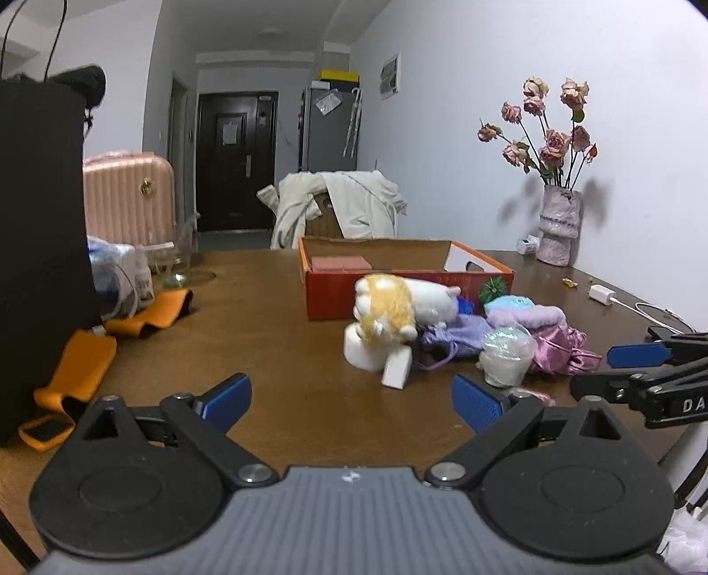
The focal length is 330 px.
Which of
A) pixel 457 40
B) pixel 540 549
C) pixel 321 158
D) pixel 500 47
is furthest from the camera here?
pixel 321 158

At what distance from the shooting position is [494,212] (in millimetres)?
1274

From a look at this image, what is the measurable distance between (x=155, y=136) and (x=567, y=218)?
3.173m

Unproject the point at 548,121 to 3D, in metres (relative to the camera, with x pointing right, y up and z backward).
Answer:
(0.683, 0.607, -0.891)

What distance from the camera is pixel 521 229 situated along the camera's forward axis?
112.4 cm

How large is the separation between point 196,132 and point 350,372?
4886mm

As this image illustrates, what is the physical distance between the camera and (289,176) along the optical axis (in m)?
1.270

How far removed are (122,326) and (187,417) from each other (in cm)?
37.2

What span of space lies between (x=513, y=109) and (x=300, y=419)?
0.997 m

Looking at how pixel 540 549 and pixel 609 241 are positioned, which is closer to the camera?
pixel 540 549

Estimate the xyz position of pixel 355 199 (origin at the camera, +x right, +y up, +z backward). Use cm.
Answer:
(1.2, 39.0, -132.0)

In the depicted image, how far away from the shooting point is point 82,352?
0.938 ft

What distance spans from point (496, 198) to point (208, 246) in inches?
139.45

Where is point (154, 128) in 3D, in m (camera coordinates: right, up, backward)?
(-1.809, 1.524, -2.341)

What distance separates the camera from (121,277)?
1.434ft

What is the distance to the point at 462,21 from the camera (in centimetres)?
119.1

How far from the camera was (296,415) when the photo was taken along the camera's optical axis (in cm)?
27.2

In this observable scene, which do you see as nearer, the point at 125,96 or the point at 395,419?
the point at 395,419

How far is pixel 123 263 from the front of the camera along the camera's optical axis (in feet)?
1.438

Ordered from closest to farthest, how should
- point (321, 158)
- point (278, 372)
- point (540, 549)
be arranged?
point (540, 549)
point (278, 372)
point (321, 158)

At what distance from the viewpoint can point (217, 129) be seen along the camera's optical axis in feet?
13.266

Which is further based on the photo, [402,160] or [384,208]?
[402,160]

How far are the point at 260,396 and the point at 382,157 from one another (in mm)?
2494
